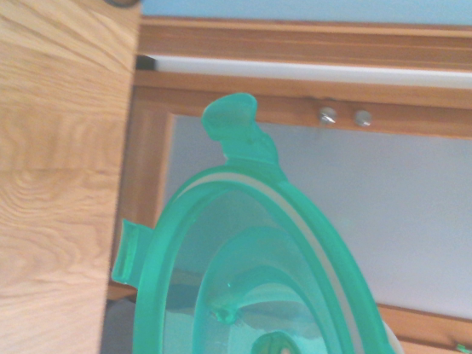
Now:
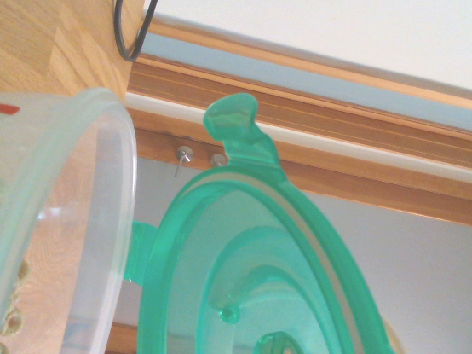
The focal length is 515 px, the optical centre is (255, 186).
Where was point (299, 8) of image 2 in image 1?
out of view
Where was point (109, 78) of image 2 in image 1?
[87, 25]
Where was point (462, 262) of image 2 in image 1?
out of view
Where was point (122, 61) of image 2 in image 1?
[112, 9]
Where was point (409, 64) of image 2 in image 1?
out of view
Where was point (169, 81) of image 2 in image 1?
[303, 42]
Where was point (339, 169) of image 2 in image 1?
out of view
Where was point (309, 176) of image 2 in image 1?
[471, 121]
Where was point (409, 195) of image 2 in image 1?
out of view
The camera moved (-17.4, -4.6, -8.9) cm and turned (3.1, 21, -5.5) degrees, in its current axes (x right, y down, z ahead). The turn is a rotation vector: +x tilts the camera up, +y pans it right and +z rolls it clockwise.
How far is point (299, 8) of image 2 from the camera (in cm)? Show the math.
Same point in image 1: out of view, so can't triangulate
Depth by eye ≈ 80.7 cm
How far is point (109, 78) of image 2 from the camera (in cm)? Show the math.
Same point in image 1: (87, 25)
Lens distortion: small
Without the rotation = (87, 25) rotated by (-3.1, -21, 5.5) degrees = (-136, -4)
Shift in x = -136 - 109 = -245 px
Pixels from centre = -136 - 255 = -391 px
Depth = (focal length · move right - pixels from centre · move ahead) / shift = (515 · (-17.4) - (-391) · (-8.9)) / (-245) = (-8961 - 3479.9) / (-245) = -12440.9 / (-245) = 50.8 cm
